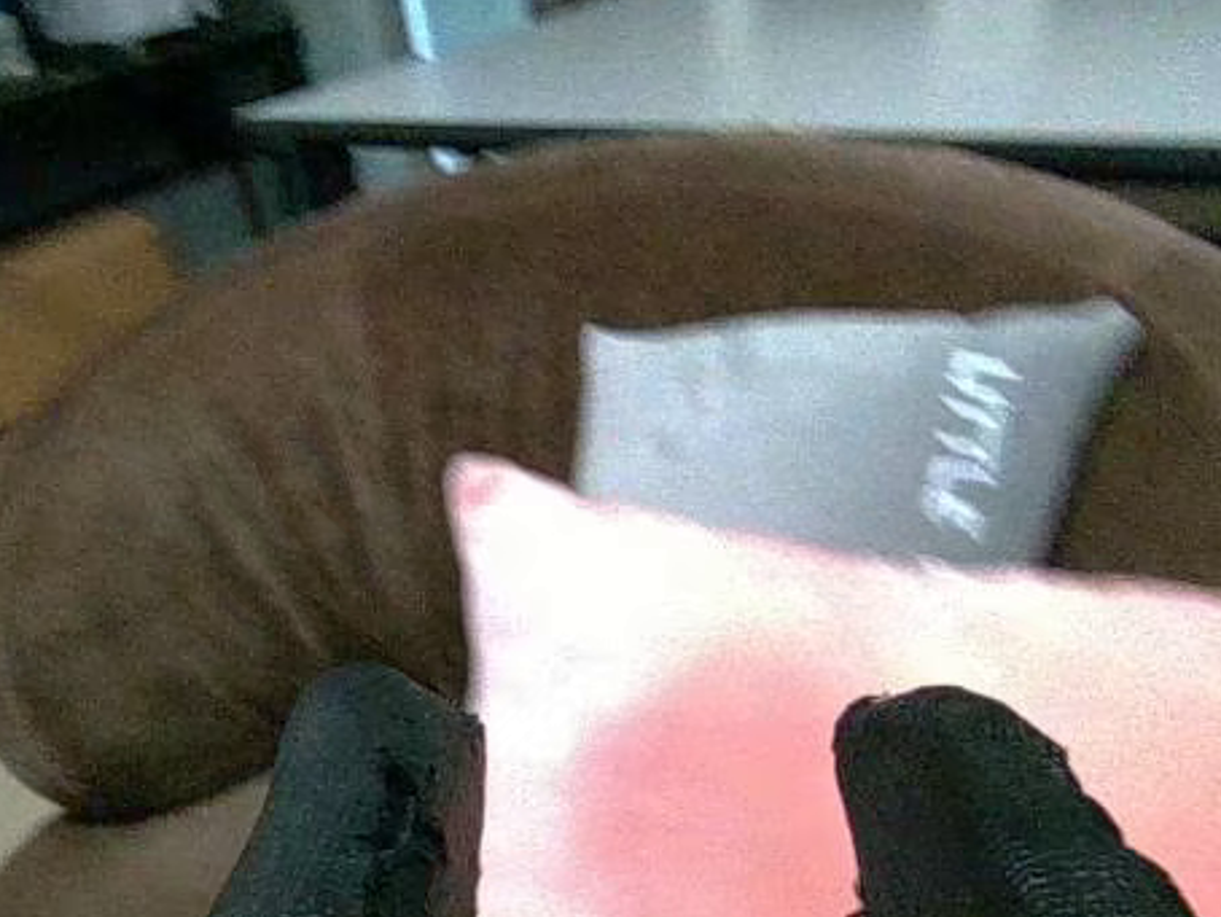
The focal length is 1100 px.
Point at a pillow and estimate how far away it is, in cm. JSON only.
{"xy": [840, 431], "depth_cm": 48.6}
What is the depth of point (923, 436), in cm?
46.8
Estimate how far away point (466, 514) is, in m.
0.36
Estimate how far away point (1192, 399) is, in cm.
47.0
